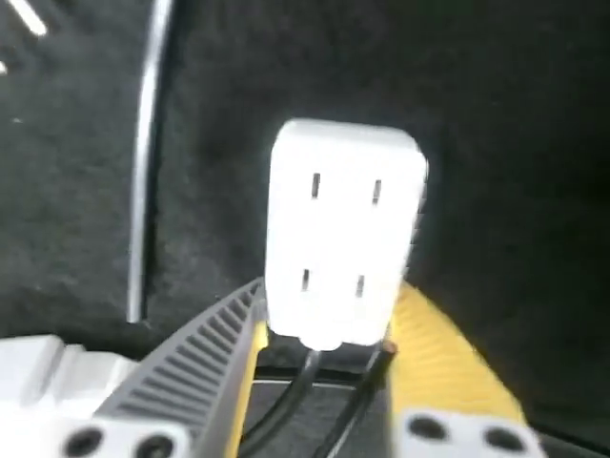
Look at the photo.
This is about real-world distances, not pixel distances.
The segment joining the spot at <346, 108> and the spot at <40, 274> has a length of 4.1 inches.
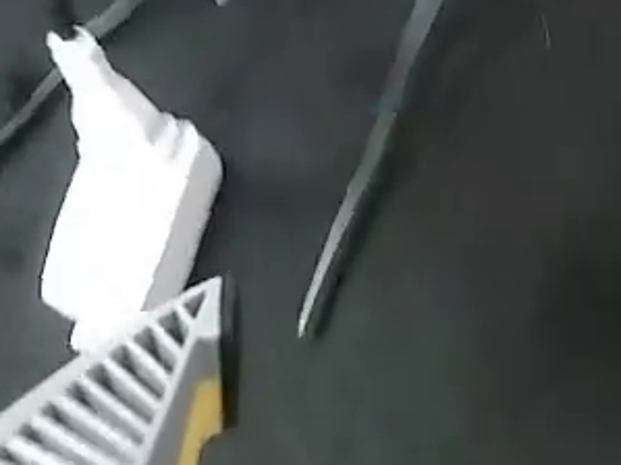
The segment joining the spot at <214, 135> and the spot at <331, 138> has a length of 1.3 inches.
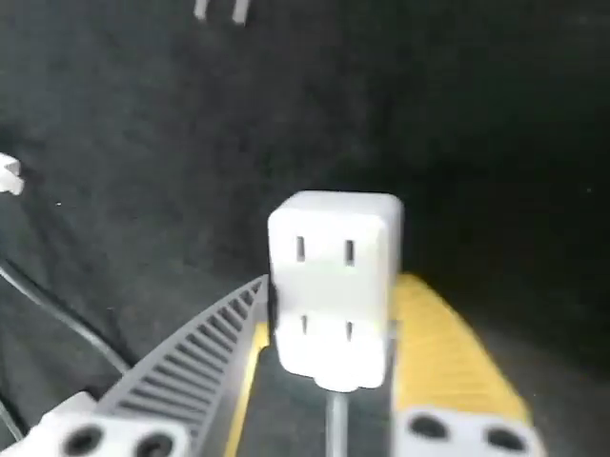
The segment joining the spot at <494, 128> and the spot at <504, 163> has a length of 0.4 inches.
